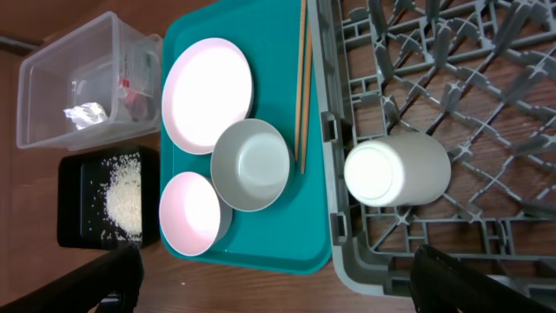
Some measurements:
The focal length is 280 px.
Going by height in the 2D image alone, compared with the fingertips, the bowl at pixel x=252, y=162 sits higher.
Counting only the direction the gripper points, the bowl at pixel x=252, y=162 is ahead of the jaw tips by 29.8 cm.
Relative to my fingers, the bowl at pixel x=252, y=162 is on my left.
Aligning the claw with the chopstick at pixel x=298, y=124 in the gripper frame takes 2.9 cm to the right and 4.9 cm down.
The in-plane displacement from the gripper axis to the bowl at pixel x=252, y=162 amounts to 3.6 cm to the left and 10.8 cm down.
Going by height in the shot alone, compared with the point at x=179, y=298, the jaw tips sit higher.
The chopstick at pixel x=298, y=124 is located 29.8 cm from the end effector's fingertips.
